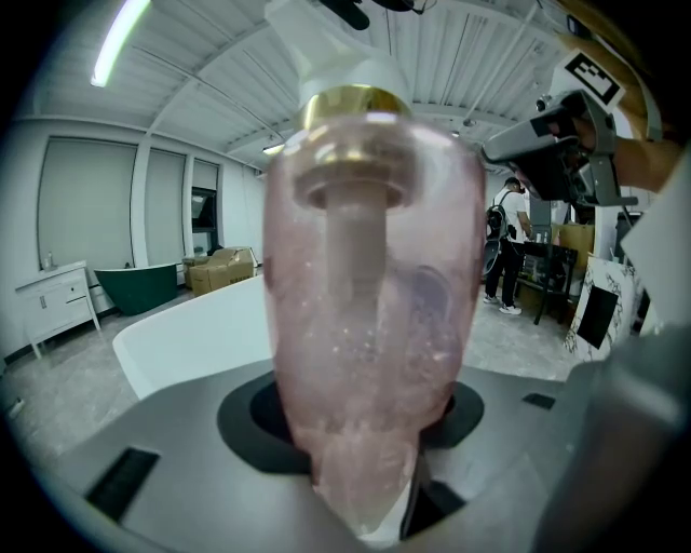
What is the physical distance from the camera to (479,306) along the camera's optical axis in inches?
68.34

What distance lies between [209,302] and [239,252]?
1.921m

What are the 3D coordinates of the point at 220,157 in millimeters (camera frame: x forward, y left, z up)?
(2483, 2750, 2530)

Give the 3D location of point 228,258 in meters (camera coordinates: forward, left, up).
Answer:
(1.970, 1.692, 0.229)

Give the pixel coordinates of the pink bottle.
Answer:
(374,324)

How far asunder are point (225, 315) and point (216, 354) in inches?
6.51

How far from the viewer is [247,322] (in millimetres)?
696

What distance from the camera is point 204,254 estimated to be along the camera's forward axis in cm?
235.5

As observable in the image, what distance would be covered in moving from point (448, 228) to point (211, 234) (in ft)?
14.067

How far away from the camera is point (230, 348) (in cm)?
56.7

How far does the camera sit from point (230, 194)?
9.681ft

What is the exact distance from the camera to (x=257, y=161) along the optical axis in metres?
3.186

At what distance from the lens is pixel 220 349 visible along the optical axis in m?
0.523

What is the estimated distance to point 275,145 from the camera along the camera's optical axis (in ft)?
7.942
